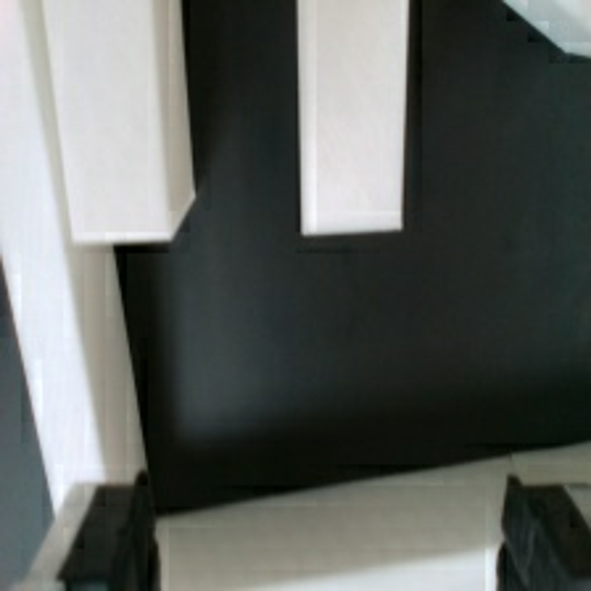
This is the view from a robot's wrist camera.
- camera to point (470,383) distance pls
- That's 6.7 in.
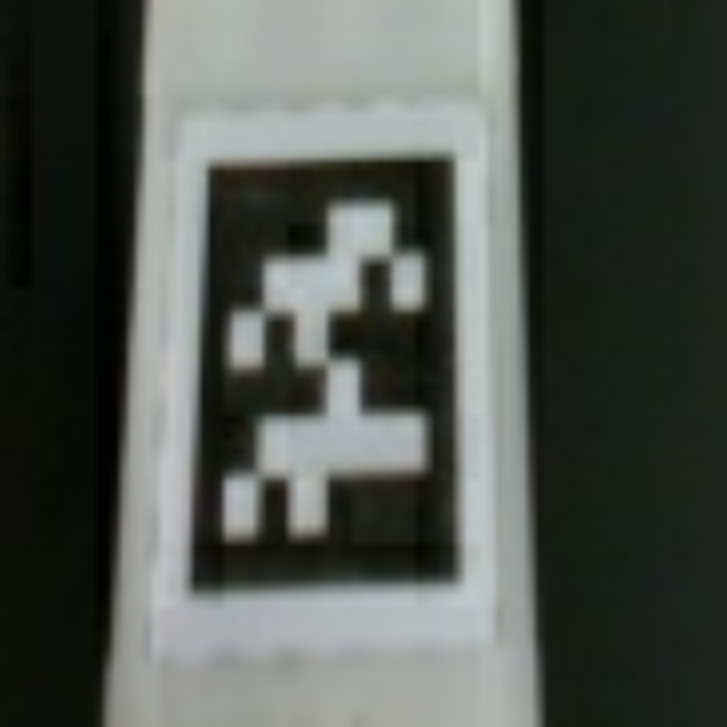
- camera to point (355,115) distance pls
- That's 3.9 in.
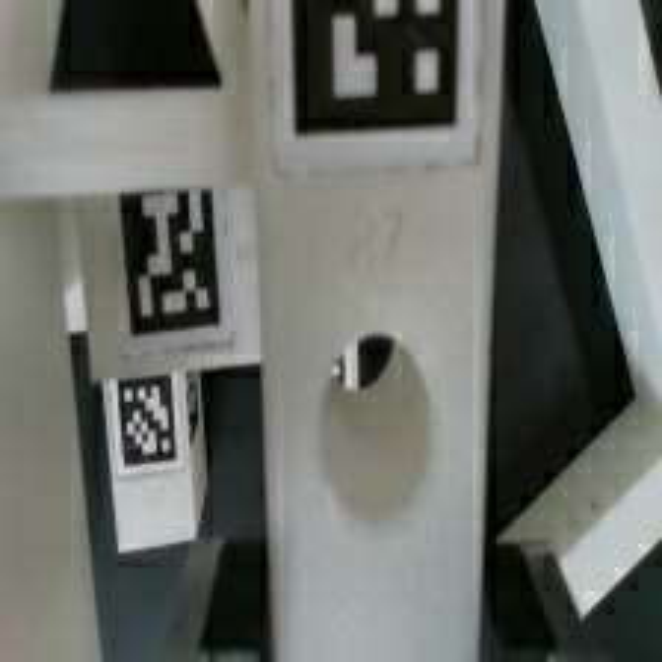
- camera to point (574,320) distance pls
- That's 8.6 in.
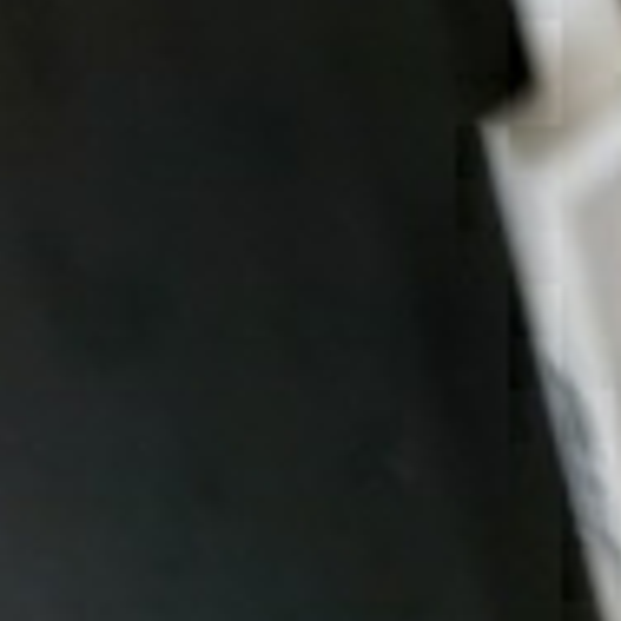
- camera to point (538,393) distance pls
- That's 7.8 in.
